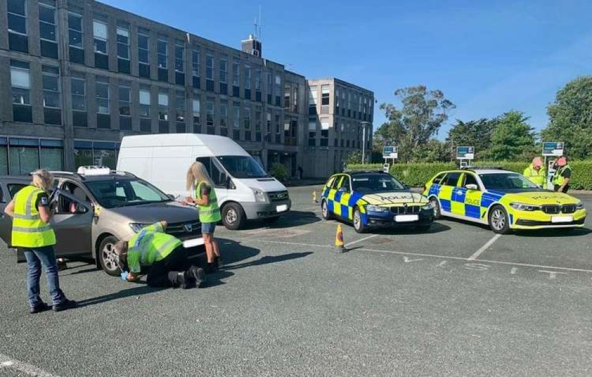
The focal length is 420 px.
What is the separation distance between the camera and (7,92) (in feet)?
71.8

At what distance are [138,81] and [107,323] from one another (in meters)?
27.7

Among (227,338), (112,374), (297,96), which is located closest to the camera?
(112,374)

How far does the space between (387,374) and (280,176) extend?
33247 millimetres

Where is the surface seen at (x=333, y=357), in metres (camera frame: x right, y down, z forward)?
(0.33, 1.47, 3.62)

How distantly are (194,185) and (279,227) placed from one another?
16.8 feet

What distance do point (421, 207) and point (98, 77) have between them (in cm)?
2401

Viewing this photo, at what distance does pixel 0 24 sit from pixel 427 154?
3644 centimetres

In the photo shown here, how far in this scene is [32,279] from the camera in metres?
4.73

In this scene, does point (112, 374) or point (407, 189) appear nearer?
point (112, 374)

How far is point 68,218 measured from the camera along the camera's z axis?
648cm

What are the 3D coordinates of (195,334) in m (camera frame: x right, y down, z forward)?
(-1.00, 1.45, 4.14)

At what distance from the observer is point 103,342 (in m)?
3.96

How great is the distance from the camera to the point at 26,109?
2273 centimetres

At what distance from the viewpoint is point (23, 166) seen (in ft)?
74.9

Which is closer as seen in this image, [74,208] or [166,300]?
[166,300]

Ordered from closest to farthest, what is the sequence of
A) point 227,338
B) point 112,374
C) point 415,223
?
point 112,374 → point 227,338 → point 415,223

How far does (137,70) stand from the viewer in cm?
2898

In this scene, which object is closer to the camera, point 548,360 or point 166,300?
point 548,360

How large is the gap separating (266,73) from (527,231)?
36301 mm

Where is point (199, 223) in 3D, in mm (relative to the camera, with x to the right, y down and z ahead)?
(-1568, 561, 6738)

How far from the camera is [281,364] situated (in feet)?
11.5

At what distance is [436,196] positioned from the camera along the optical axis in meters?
12.1
